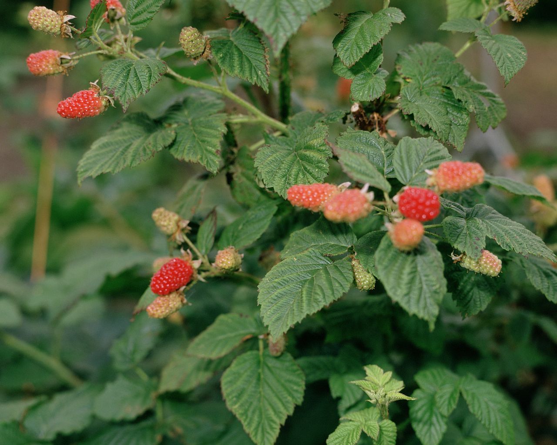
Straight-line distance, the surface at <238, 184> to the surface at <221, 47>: 9.3 cm.
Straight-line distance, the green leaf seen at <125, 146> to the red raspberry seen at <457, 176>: 21.1 cm.
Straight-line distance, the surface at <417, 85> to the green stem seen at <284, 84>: 9.4 cm.
